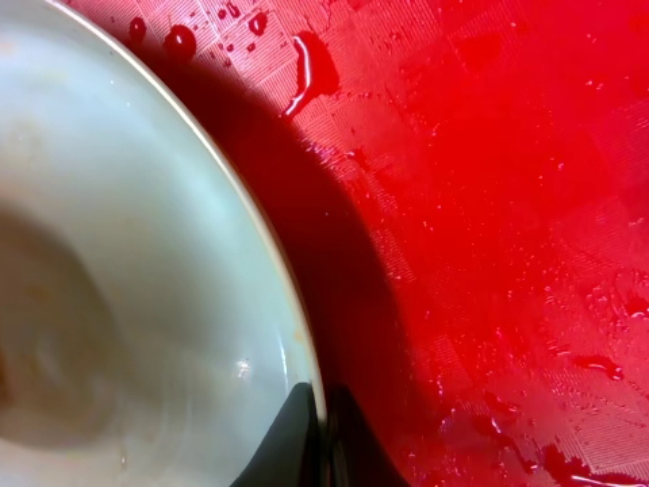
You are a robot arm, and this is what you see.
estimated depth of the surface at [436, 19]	7.8 centimeters
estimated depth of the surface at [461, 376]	9.1 centimeters
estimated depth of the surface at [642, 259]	7.7 centimeters
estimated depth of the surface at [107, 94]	9.8 centimeters
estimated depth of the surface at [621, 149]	7.4 centimeters
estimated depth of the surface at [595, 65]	7.2 centimeters
